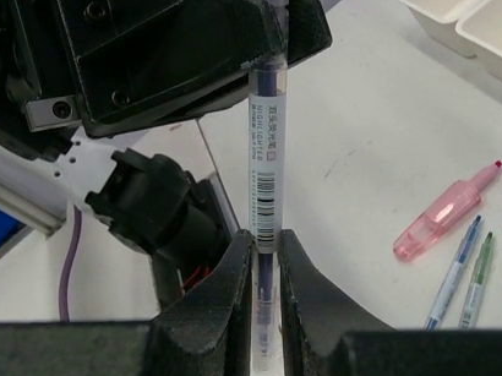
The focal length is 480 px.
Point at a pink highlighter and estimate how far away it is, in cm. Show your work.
Position in the image: (462, 196)
Endpoints: (396, 255), (501, 162)
Span in pixels = sqrt((501 - 396)^2 + (255 - 162)^2) = 140 px
Real span: about 11.8 cm
Distance from the camera = focal length * real span / span in pixels = 480 * 11.8 / 140 = 40.5 cm
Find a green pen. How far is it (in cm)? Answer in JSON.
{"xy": [480, 270], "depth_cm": 35.8}
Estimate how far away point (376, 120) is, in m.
0.52
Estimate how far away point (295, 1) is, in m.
0.12
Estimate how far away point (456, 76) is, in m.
0.49
